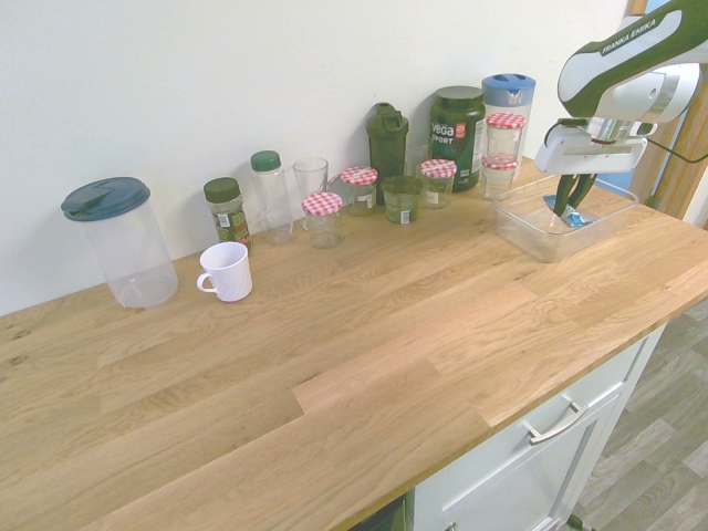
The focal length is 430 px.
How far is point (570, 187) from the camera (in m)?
0.809
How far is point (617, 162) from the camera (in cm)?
78.5
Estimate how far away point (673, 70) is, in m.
0.576
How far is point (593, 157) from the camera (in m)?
0.767
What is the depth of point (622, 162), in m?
0.787
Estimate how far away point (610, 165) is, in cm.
78.6
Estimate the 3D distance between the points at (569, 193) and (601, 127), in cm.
13.7
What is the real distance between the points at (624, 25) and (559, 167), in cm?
22.3
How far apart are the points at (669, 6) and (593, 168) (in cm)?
34.7
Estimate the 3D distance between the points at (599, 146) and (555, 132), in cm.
9.1
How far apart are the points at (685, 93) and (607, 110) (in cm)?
9.3
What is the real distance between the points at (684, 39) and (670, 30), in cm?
2.2
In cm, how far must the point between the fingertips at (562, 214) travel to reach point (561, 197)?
4.5
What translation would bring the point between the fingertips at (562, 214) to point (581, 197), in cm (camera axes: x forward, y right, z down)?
-3.2, 2.0, -2.8
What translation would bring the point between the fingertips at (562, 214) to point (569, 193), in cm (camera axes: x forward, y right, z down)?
-4.6, -0.9, -3.4
